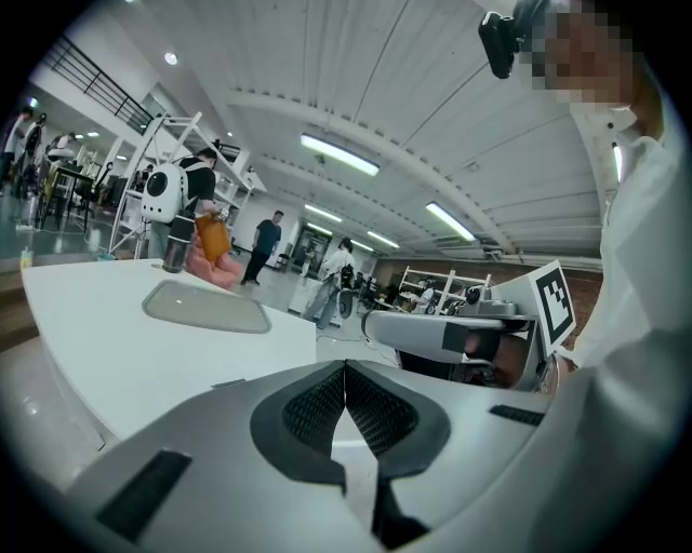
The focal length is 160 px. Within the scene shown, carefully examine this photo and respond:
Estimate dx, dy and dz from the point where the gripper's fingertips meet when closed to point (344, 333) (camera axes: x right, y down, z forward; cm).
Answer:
(-5.6, 92.6, 277.9)

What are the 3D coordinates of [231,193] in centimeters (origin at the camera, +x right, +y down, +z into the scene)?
(-235.0, -175.2, 272.4)

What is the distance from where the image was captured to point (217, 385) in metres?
0.205

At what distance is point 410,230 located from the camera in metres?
4.372

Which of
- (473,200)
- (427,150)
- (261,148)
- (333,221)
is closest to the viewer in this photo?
(427,150)

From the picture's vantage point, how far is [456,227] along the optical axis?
8.628 ft

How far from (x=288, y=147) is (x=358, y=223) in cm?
302.8

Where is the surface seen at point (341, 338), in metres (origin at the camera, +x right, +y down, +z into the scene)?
(-0.097, 0.975, 2.598)

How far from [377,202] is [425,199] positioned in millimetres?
1309

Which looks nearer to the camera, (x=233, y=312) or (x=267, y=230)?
(x=233, y=312)

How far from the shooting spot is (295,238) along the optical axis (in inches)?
211.61

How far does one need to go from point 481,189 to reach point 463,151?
766 millimetres

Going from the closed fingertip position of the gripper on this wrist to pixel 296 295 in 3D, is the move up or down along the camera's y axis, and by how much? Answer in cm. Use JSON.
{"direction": "down", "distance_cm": 22.7}

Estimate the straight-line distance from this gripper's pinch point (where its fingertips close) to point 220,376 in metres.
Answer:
0.290

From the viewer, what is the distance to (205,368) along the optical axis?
0.222 m

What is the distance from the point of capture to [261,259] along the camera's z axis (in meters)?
3.299

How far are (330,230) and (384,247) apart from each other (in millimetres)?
1911

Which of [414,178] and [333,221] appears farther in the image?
[333,221]

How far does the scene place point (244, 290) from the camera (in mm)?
2886

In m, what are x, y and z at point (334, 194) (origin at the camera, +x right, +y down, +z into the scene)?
(-0.344, -2.352, 4.253)

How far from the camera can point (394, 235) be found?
5225 mm

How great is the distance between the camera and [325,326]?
106.27 inches

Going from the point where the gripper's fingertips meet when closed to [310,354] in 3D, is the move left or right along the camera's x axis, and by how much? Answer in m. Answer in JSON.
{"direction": "left", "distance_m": 0.110}

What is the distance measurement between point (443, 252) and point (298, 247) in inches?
177.23

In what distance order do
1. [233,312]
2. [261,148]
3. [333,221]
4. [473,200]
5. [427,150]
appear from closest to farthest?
[233,312] < [427,150] < [473,200] < [261,148] < [333,221]

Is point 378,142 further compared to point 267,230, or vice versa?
point 267,230

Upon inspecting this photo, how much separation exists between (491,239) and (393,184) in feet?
8.229
